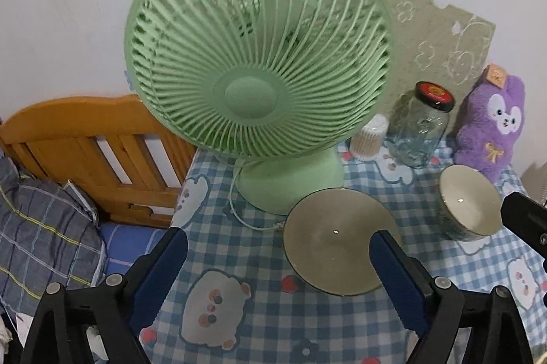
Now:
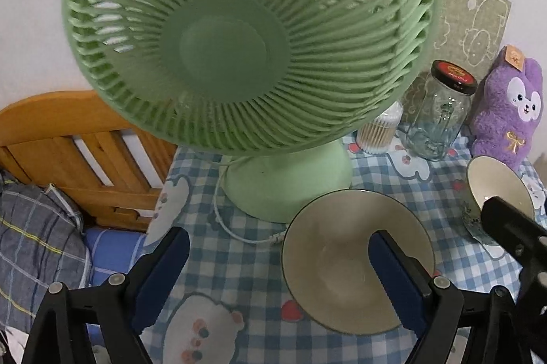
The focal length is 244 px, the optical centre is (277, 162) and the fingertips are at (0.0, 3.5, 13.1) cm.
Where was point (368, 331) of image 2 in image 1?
[352, 301]
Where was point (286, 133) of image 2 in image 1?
[287, 145]
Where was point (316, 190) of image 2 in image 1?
[312, 189]
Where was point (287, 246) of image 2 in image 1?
[286, 233]
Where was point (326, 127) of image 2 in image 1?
[315, 142]
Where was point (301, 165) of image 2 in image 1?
[300, 169]
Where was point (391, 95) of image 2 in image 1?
[364, 119]
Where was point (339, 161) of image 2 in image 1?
[333, 166]
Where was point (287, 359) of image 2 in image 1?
[284, 323]
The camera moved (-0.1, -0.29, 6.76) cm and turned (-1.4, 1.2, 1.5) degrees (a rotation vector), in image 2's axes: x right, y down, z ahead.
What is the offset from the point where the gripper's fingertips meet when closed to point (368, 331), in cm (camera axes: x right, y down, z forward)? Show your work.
Match in image 1: (352, 301)
Lens distortion: too large to triangulate
Depth by eye ≈ 12.8 cm
Right of the camera ≈ 6.2 cm
Down from the camera ≈ 11.5 cm
From the fingertips = (right, down, depth) - fingertips = (6.2, 11.5, 12.8) - (0.0, 3.5, 13.1) = (6.2, 8.0, -0.3) cm
Would the fingertips close on that exact spot? no
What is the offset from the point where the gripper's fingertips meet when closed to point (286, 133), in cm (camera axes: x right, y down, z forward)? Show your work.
Match in image 1: (287, 145)
Lens distortion: small
With the camera's turn undone = (287, 145) rotated by (1.4, -1.2, -1.5) degrees = (281, 139)
Parallax in y = 139 - 133 = 6 px, too small to triangulate
Depth by eye ≈ 13.1 cm
Right of the camera = (x - centre x) · depth / focal length = (286 - 277) · 13.1 / 244 = 0.5 cm
Down from the camera = (y - centre y) · depth / focal length = (133 - 162) · 13.1 / 244 = -1.6 cm
From the fingertips = (right, down, depth) - fingertips = (0.5, -1.6, 13.1) - (0.0, 3.5, 13.1) = (0.5, -5.1, 0.0) cm
Would the fingertips close on that exact spot? no
